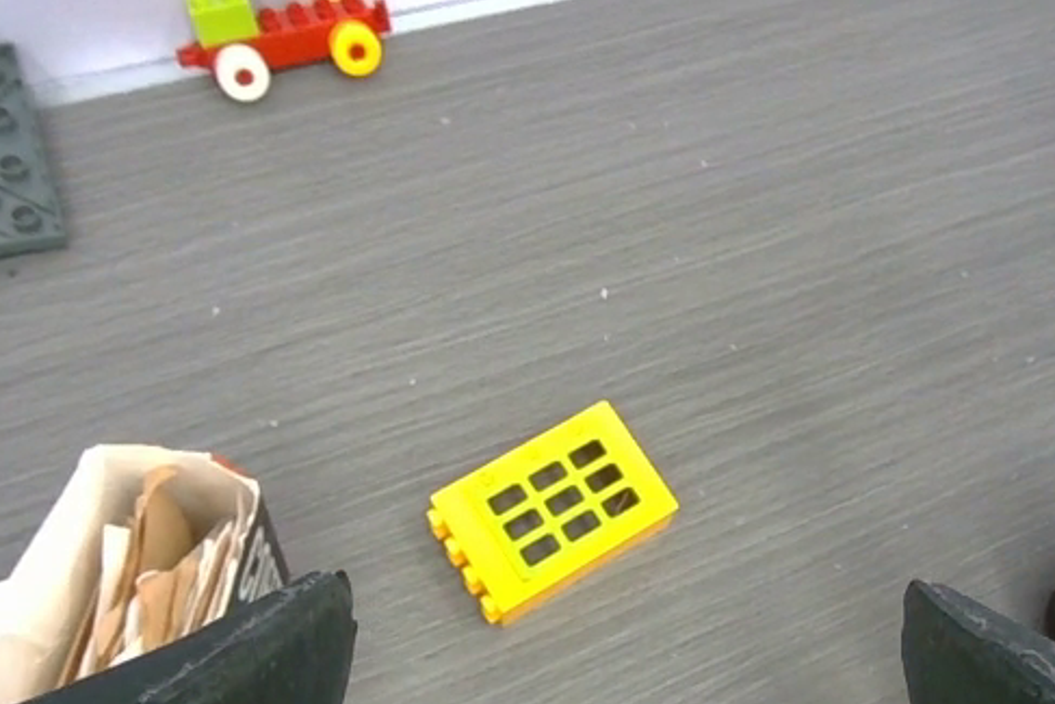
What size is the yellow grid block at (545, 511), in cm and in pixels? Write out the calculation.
Physical size: about 10.2 cm
Endpoints: (457, 567), (642, 451)
Size in the image = sqrt((642 - 457)^2 + (567 - 451)^2) = 218 px
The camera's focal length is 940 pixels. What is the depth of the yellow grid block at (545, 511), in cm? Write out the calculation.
Depth = focal length * physical size / size in the image = 940 * 10.2 / 218 = 44.0 cm
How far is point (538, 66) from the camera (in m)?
0.569
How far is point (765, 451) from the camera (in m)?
0.493
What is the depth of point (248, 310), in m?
0.484
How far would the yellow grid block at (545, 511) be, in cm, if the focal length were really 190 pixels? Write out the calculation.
Depth = focal length * physical size / size in the image = 190 * 10.2 / 218 = 8.9 cm
